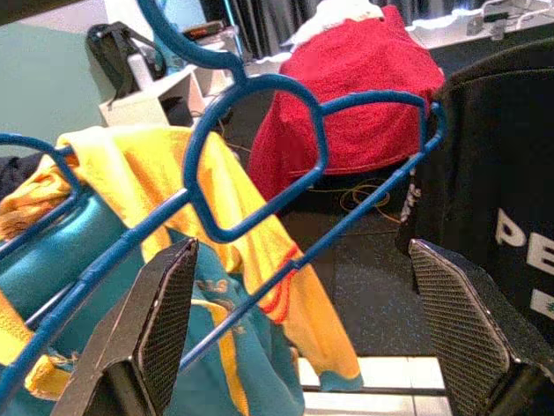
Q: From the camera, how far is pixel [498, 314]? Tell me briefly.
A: The depth of pixel [498, 314] is 7.6 cm.
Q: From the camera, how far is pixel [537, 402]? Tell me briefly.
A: The depth of pixel [537, 402] is 6.9 cm.
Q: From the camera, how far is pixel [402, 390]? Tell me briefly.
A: The depth of pixel [402, 390] is 84.0 cm.
